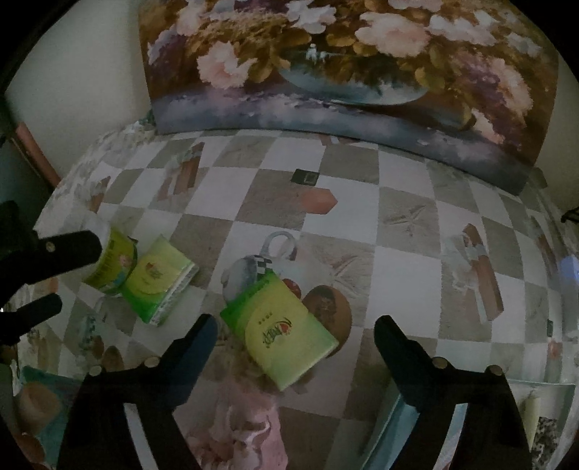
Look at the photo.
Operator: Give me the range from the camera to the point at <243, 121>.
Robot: 10 inches
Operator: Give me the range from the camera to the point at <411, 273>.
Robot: 6 inches
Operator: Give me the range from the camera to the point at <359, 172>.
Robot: 8 inches
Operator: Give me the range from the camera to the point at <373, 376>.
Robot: 5 inches
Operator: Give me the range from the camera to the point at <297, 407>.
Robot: 5 inches
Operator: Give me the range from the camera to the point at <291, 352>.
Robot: 5 inches
